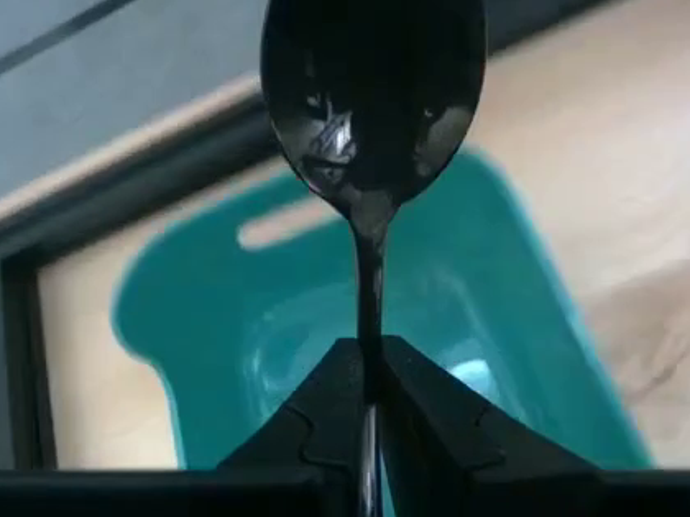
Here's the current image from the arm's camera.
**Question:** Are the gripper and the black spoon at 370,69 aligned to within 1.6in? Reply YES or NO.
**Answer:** NO.

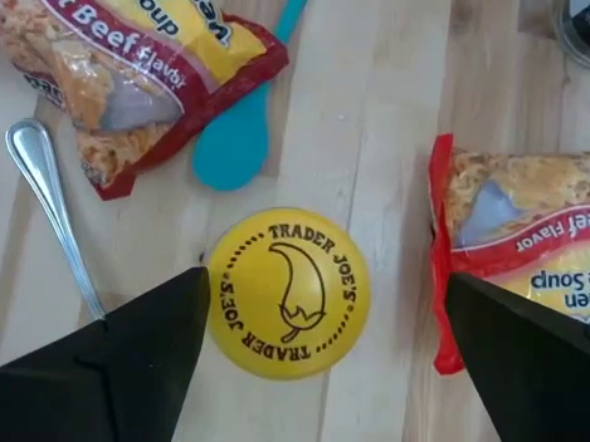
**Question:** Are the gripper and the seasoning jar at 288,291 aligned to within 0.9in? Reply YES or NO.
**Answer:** YES.

